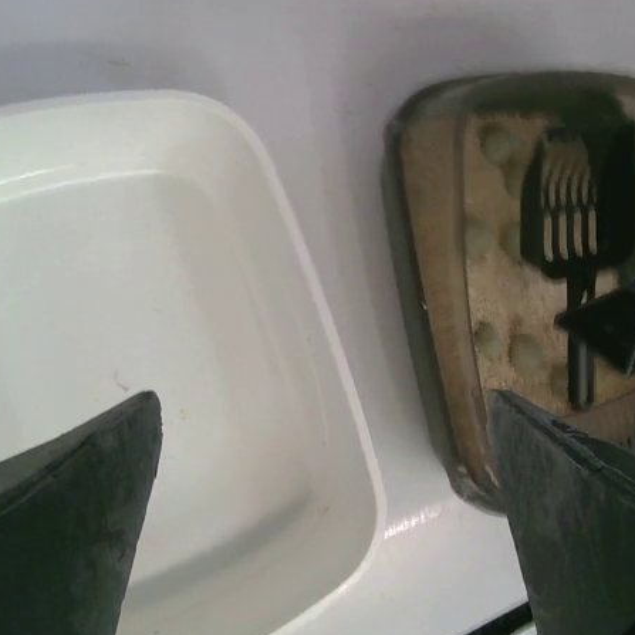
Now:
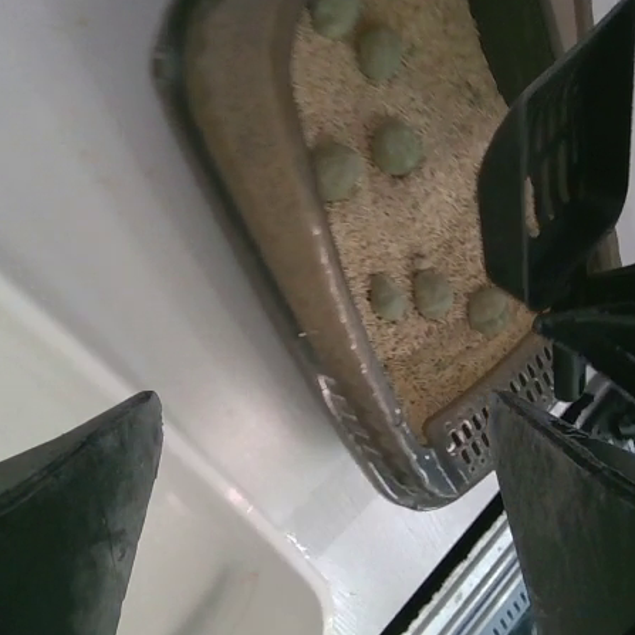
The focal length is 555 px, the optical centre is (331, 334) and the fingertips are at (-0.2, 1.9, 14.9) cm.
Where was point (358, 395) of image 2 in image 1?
[453, 380]
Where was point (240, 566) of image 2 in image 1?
[316, 500]
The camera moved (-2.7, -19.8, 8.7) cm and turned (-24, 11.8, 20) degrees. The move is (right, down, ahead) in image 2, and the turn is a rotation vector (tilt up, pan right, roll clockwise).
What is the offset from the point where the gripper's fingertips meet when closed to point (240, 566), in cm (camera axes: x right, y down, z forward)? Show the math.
In image 1: (316, 500)
Lens distortion: small
Without the rotation = (316, 500) rotated by (24, -11.8, -20) degrees = (220, 282)
Parallax in y = 282 - 566 = -284 px
Pixels from centre = 282 - 334 = -52 px
Depth = (focal length · move down - pixels from centre · move ahead) / parallax = (555 · (-19.8) - (-52) · 8.7) / (-284) = (-10989 - (-452.4)) / (-284) = -10536.6 / (-284) = 37.1 cm
Right of the camera = (x - centre x) · depth / focal length = (240 - 331) · 37.1 / 555 = -6.1 cm
Down from the camera = (y - centre y) · depth / focal length = (566 - 334) · 37.1 / 555 = 15.5 cm
From the fingertips = (right, down, depth) - fingertips = (-6.1, 15.5, 37.1) - (-0.2, 1.9, 14.9) = (-5.9, 13.6, 22.2) cm
Is that point where the fingertips would close? no
